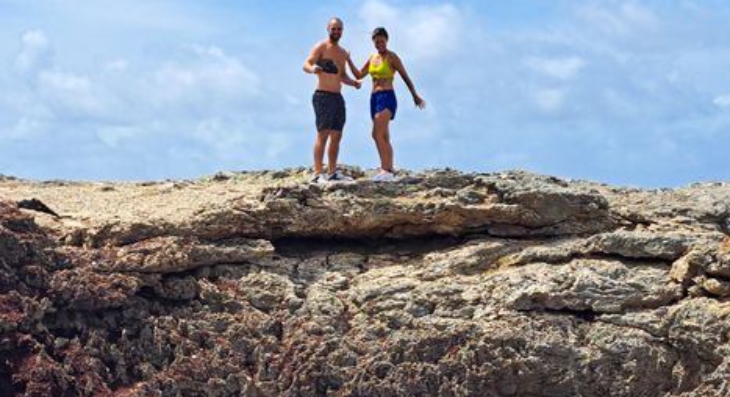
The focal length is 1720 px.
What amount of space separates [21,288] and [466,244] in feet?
19.5

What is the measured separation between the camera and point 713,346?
69.4 ft

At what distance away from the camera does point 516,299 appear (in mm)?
21893

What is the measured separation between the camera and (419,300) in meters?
22.1

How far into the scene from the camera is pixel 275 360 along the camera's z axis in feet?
70.7

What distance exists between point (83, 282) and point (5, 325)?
1229 millimetres

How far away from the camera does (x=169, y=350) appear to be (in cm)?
2157

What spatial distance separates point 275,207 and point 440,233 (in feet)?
7.45

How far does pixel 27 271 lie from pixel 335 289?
13.1ft

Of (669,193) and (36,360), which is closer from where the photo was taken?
(36,360)

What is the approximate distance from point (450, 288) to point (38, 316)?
527cm

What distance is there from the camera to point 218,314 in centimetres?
2197

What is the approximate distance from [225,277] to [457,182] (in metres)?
3.54

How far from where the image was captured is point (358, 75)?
24090 millimetres

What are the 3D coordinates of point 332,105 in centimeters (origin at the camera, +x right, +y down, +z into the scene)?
(-46, -129, 2395)

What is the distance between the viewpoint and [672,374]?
21.2 meters

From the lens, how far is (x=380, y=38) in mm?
23859

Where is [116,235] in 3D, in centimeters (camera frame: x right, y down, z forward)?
(-330, 49, 2278)

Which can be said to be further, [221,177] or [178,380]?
[221,177]

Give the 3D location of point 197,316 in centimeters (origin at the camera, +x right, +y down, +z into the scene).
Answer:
(-214, 151, 2196)

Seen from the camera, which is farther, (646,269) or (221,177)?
(221,177)
